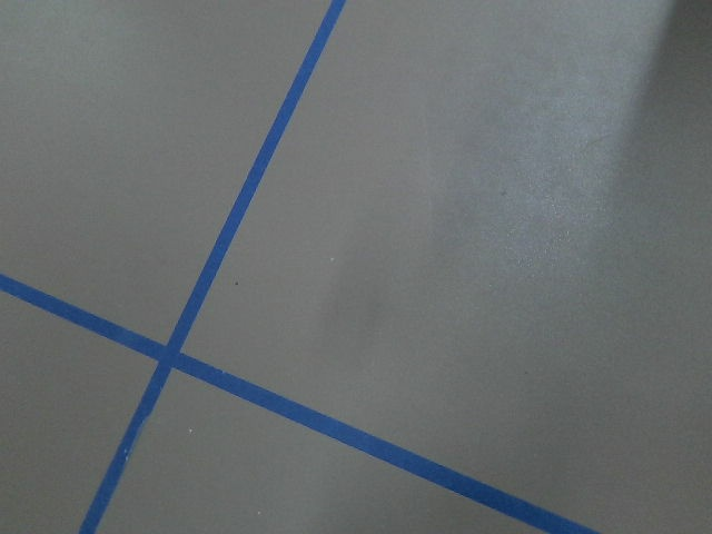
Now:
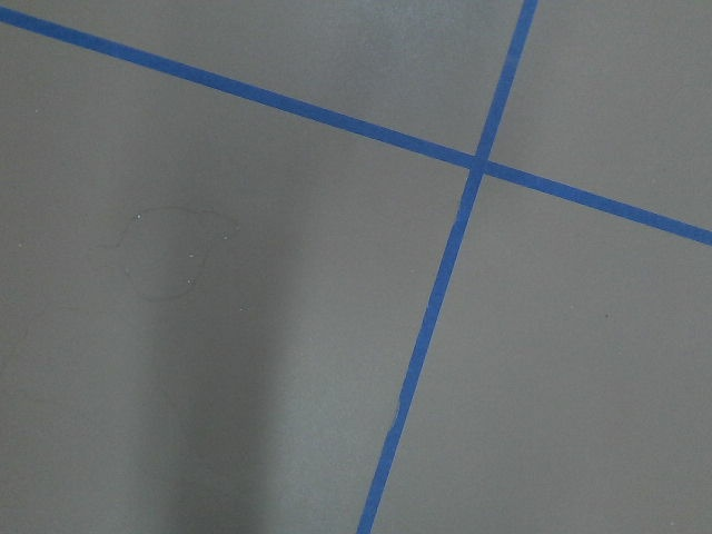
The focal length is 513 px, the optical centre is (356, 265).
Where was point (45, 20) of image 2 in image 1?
[284, 398]
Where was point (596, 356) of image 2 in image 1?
out of view
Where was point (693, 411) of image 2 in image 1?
out of view
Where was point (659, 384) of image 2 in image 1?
out of view
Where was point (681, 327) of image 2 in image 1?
out of view
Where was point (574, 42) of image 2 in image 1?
out of view
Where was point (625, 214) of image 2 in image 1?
out of view
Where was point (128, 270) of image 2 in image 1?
out of view
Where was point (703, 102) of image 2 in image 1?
out of view
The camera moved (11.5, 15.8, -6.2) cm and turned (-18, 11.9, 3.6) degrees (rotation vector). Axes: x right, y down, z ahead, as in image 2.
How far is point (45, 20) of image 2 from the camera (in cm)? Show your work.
Same point in image 1: (284, 398)
Lens distortion: small
With the camera's turn undone = (284, 398) rotated by (18, -11.9, -3.6) degrees = (178, 244)
Disparity in y = 244 − 20 = 224 px
Pixels from centre = 244 − 265 = -21 px
Depth = (focal length × move down − pixels from centre × move ahead) / disparity = (513 × 15.8 − (-21) × (-6.2)) / 224 = (8105.4 − 130.2) / 224 = 7975.2 / 224 = 35.6 cm
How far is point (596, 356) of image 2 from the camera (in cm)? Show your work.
Same point in image 1: out of view, so can't triangulate
Depth by eye ≈ 38.8 cm
